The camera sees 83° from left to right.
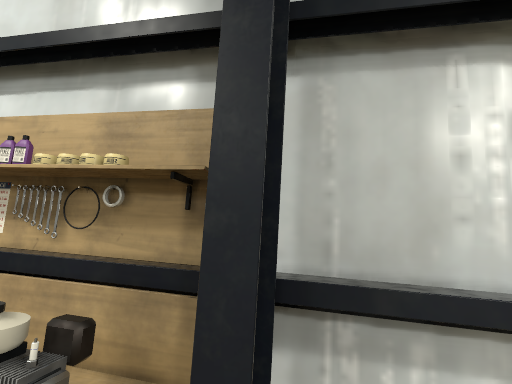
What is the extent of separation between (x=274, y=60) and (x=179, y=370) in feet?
4.001

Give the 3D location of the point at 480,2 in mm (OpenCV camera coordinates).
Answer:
(862, -727, 1103)

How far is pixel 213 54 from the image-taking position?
4.794ft

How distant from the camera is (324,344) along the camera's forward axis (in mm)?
1138

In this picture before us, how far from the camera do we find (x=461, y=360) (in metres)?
1.028

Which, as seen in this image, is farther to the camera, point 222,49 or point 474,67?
point 474,67

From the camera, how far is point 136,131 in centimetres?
141.1

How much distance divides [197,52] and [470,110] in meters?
1.269

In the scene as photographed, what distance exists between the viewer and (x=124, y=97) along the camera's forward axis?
1.526 m

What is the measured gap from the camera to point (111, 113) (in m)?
1.461

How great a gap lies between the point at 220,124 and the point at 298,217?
23.13 inches

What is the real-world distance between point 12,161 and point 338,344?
1680 mm

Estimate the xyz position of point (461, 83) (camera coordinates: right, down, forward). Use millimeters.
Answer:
(834, -440, 1166)

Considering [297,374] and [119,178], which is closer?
[297,374]

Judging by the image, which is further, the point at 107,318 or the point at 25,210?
the point at 25,210

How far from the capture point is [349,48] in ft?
4.279

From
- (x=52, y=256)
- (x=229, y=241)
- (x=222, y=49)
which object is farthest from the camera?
(x=52, y=256)

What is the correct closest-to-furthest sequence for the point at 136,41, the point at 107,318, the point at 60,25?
1. the point at 107,318
2. the point at 136,41
3. the point at 60,25

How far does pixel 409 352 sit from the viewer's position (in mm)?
1070

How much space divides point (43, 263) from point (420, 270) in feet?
5.193

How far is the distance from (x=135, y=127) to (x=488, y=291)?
163.8 centimetres

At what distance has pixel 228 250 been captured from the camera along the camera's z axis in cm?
75.5

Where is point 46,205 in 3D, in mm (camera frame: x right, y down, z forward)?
(-1068, 69, 1464)
